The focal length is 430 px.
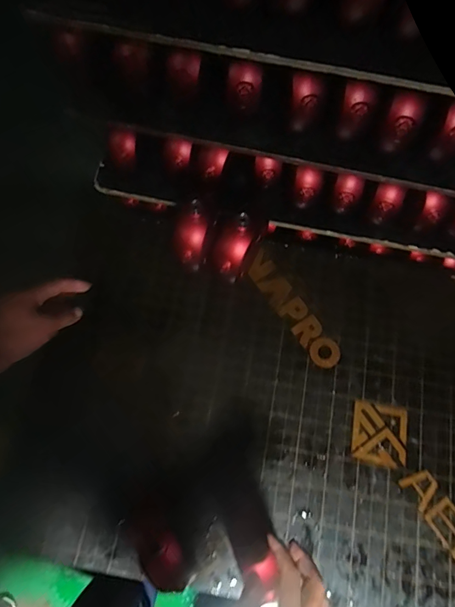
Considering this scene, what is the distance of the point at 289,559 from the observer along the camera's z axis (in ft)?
1.37

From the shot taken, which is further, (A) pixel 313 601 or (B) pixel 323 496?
(B) pixel 323 496

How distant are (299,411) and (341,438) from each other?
8.2cm

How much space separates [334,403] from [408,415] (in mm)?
128

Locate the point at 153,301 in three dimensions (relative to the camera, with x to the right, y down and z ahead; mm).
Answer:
(-136, -3, 794)

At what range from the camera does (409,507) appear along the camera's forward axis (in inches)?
27.40

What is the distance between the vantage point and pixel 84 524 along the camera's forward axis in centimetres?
67.6

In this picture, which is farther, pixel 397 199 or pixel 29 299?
pixel 397 199

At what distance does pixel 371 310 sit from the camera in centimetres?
80.9

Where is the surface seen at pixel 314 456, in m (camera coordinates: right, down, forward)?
(0.145, 0.253, 0.714)

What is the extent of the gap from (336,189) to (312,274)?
16.1cm

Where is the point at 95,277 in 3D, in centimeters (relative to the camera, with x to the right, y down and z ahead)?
(-25.3, -5.1, 82.9)

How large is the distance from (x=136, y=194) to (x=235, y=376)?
1.354 ft

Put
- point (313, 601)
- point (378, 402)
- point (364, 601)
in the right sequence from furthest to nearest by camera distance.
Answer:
1. point (378, 402)
2. point (364, 601)
3. point (313, 601)

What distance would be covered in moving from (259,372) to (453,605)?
455 millimetres

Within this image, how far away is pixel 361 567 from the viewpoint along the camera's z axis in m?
0.67

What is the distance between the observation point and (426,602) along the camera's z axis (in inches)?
25.73

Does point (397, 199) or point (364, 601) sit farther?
point (397, 199)

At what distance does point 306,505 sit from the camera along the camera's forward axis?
0.69 metres

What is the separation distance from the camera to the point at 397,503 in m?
0.70

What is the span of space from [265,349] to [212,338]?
0.10 meters

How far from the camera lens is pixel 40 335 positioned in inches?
18.00

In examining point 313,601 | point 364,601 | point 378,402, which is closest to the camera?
point 313,601
